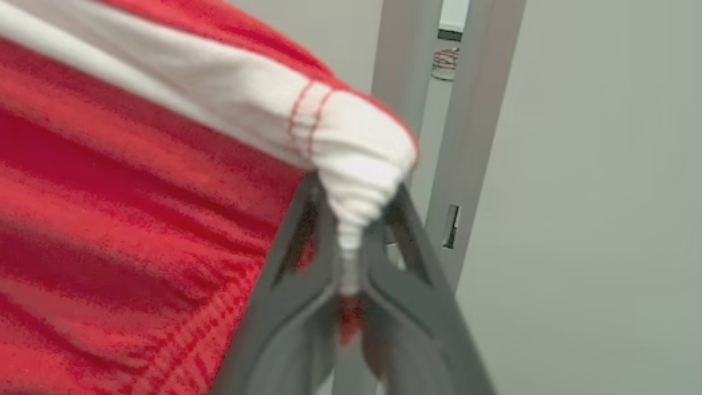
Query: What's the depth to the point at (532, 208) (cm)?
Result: 45.4cm or so.
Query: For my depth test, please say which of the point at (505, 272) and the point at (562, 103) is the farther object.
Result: Probably the point at (505, 272).
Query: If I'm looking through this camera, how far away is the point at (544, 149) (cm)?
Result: The camera is 43.4cm from the point at (544, 149).
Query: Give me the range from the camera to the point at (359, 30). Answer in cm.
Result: 41.1cm, roughly.
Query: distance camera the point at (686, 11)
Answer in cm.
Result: The point at (686, 11) sits about 37.9cm away.
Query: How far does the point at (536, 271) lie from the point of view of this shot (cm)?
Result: I'd estimate 47.7cm.
